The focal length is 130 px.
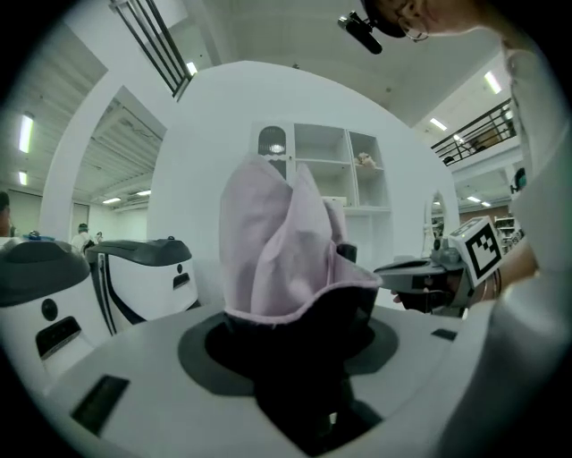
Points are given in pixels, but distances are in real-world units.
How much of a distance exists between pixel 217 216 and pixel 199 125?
3.337ft

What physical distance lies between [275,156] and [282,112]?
2.339 feet

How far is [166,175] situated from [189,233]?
0.66m

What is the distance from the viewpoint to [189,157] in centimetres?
101.7

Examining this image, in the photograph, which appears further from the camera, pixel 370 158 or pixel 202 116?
pixel 202 116

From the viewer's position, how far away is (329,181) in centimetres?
102.0

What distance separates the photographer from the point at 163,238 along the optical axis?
38.35 inches

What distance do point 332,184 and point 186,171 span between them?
4.223 ft

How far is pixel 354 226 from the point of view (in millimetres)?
1049

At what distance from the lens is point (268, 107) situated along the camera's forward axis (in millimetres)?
1048

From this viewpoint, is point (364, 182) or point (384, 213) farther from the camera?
point (364, 182)

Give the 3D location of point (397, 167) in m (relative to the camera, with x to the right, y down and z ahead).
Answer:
(1.090, -0.608, 1.041)

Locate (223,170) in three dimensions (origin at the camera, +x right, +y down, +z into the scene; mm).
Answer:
(-520, -491, 1012)

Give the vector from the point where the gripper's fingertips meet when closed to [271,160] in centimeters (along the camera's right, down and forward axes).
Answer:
(-10.2, -47.9, 66.8)

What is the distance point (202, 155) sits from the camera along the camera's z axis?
40.08 inches

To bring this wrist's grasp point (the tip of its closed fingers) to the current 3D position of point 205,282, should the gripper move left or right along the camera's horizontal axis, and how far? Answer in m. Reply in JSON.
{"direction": "left", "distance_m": 0.672}

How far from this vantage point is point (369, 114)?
1.08 meters

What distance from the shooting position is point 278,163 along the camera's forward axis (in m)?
0.78

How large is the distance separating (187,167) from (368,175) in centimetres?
155.8

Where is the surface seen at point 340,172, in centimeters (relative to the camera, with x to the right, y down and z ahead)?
(40.2, -43.0, 93.0)

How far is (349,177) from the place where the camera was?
0.84 meters

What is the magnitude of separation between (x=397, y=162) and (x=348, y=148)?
28.19 inches

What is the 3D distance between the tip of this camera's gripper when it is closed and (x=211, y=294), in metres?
1.16

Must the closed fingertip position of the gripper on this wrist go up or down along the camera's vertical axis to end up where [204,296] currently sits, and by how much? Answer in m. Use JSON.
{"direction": "down", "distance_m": 0.507}

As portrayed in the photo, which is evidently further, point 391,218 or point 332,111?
point 332,111
